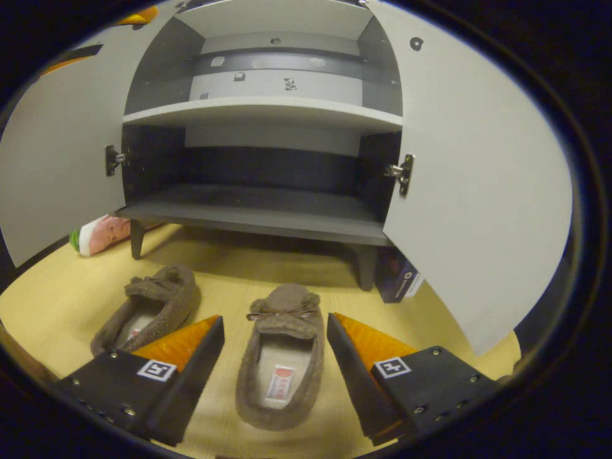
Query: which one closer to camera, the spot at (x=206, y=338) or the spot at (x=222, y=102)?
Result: the spot at (x=206, y=338)
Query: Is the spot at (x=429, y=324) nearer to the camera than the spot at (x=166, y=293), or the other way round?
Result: the spot at (x=166, y=293)
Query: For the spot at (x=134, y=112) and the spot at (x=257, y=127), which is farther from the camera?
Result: the spot at (x=257, y=127)
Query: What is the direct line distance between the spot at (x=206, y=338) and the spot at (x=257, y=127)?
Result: 21.2 in
